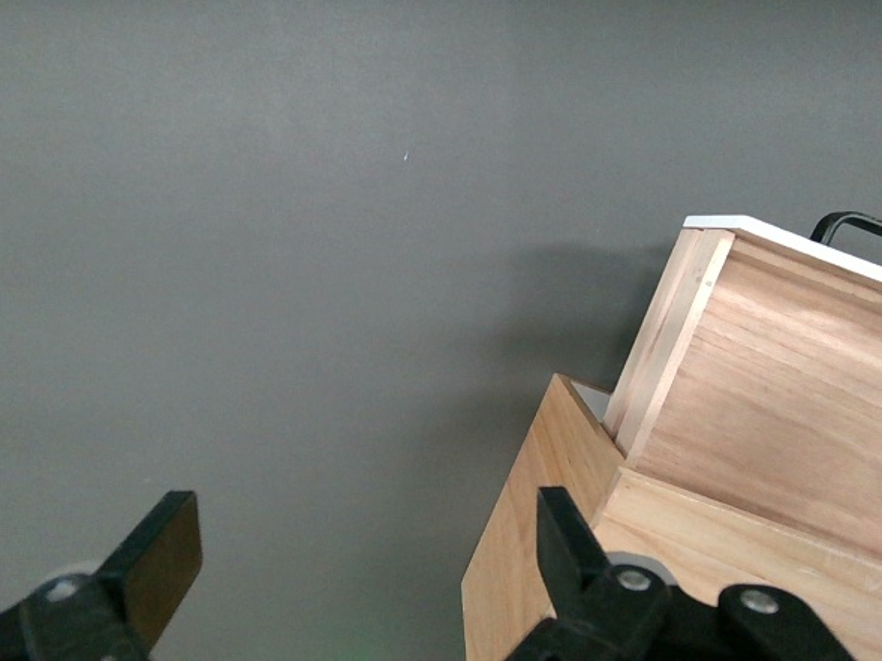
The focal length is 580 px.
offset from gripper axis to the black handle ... Right by 0.299 metres and up by 0.100 metres
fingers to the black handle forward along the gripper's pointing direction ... 0.239 metres
